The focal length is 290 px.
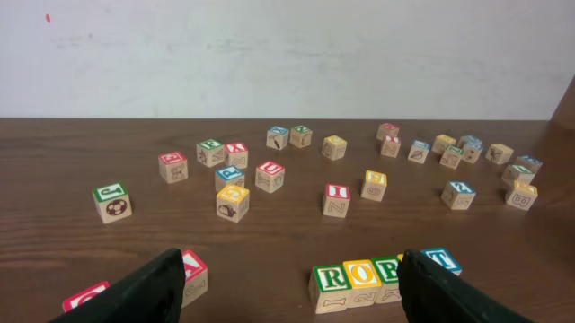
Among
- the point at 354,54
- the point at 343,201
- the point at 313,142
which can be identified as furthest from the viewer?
the point at 354,54

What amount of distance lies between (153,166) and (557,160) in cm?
81.0

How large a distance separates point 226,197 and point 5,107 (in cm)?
47.2

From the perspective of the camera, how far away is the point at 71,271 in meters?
0.269

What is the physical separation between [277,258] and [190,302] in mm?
96

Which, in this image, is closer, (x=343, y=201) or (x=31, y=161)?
(x=343, y=201)

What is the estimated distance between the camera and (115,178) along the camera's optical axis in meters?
0.395

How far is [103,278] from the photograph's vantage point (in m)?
0.267

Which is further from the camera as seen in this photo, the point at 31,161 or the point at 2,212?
the point at 31,161

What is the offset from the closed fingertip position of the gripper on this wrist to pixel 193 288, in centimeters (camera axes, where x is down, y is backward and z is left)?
(7.6, -15.6, 8.2)

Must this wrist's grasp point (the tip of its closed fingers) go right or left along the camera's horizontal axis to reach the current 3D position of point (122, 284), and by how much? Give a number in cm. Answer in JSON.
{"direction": "left", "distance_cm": 3.9}

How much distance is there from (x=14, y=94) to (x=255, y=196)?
46.8cm

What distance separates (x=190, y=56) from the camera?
54.0 cm

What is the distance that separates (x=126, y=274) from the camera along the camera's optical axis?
0.899 feet

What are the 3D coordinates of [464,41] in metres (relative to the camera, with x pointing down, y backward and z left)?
(-0.281, -0.674, -0.407)

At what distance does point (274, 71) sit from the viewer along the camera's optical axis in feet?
1.948

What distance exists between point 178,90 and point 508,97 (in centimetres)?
85.4

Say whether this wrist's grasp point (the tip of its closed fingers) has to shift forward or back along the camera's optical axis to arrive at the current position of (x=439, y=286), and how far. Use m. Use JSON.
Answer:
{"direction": "back", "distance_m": 0.025}

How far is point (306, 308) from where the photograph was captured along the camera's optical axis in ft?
0.875

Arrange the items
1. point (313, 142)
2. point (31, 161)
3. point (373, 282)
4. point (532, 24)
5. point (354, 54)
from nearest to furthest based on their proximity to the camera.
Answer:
point (373, 282), point (31, 161), point (313, 142), point (354, 54), point (532, 24)

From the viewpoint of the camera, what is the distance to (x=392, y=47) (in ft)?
2.076

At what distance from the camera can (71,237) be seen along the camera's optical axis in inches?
11.90

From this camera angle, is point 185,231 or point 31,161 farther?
point 31,161

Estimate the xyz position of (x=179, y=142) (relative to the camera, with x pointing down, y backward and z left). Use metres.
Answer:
(-0.035, -0.505, 0.191)

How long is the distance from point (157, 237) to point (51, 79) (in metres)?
0.395

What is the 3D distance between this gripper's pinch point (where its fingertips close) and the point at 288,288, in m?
0.207

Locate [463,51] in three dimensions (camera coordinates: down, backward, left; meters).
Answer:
(-0.263, -0.686, -0.412)
